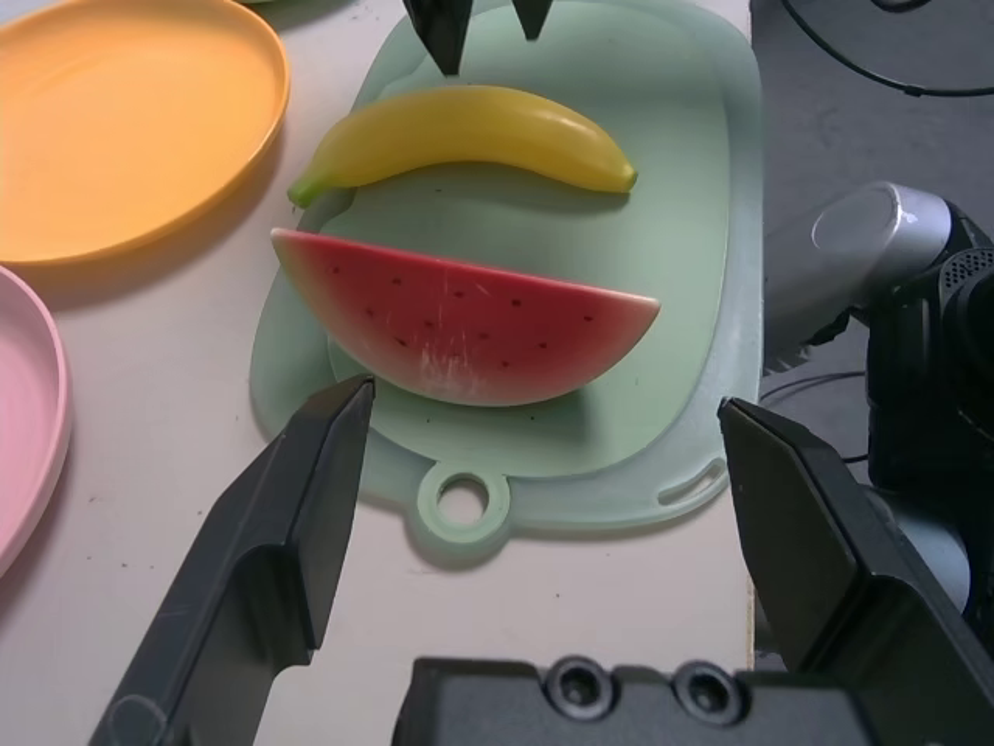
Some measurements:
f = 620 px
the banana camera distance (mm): 286
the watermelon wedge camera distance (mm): 204
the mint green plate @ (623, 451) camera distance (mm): 223
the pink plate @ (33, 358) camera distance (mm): 252
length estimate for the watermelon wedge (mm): 106
